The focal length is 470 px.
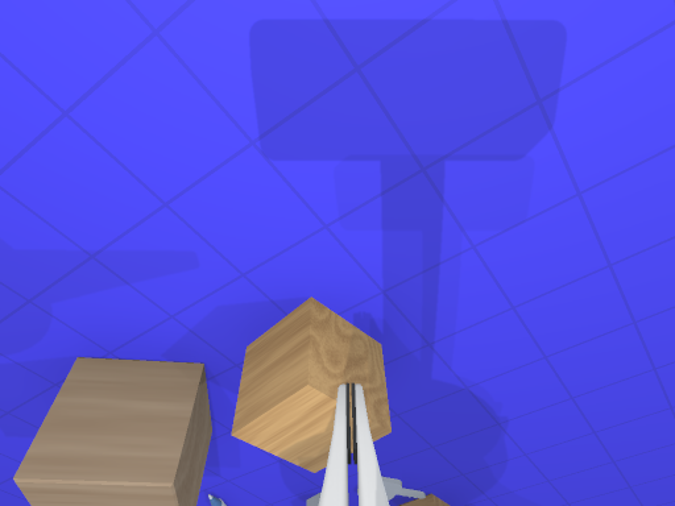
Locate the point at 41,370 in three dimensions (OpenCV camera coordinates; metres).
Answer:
(-0.149, 0.059, 0.234)

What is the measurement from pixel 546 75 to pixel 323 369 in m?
0.129

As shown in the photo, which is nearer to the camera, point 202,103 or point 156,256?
point 202,103

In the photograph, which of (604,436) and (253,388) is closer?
(253,388)

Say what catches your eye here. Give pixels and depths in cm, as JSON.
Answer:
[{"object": "cube", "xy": [307, 385], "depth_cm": 17.0}, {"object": "key", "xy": [398, 489], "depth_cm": 31.3}]

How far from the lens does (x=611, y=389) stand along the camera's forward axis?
252 millimetres

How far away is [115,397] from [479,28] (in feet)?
0.685

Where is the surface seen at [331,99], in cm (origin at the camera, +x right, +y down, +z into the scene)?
(-0.2, -5.0, 15.1)

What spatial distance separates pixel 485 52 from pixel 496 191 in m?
0.052

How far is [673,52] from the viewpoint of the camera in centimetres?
14.4

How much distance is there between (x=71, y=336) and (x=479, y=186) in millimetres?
194

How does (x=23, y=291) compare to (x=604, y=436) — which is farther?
(x=604, y=436)

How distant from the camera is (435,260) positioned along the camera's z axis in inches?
7.64

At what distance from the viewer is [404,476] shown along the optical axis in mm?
308

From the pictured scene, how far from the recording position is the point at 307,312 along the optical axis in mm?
200

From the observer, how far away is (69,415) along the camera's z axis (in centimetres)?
20.3

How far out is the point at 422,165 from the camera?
0.547 feet

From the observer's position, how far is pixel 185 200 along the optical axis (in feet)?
0.571
